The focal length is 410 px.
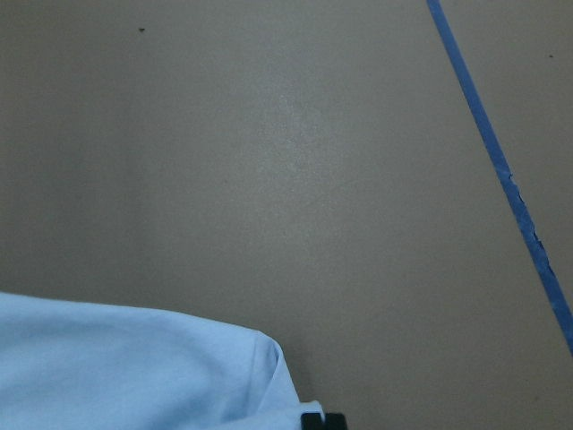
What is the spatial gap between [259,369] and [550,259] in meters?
0.18

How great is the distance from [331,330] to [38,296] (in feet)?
0.50

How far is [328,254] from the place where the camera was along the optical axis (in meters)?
0.23

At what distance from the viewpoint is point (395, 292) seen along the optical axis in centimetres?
23.0

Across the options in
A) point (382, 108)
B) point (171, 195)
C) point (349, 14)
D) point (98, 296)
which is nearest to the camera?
point (98, 296)

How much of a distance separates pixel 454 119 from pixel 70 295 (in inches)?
10.07

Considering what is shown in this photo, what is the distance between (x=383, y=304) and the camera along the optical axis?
8.96 inches

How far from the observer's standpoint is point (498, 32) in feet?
1.02

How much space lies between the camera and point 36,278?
0.22 metres

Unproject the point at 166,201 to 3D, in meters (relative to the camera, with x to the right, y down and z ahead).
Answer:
(-0.069, -0.007, 0.238)

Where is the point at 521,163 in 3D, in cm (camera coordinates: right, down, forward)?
(15.2, -3.3, 26.9)

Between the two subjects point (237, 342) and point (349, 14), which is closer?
point (237, 342)

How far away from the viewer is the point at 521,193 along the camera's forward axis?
0.26m

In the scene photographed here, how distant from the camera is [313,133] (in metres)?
0.26

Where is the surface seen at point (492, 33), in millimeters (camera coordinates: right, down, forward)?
(154, -135, 310)

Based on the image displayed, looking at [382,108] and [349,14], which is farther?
[349,14]

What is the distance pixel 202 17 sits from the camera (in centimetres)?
29.0

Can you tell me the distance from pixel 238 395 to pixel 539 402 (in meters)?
0.16

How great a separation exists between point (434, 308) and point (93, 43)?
0.888 ft

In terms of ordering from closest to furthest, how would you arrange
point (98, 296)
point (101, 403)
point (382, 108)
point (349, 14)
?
point (101, 403) → point (98, 296) → point (382, 108) → point (349, 14)

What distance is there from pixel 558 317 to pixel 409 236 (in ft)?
0.31

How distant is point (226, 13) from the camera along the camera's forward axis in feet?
0.96
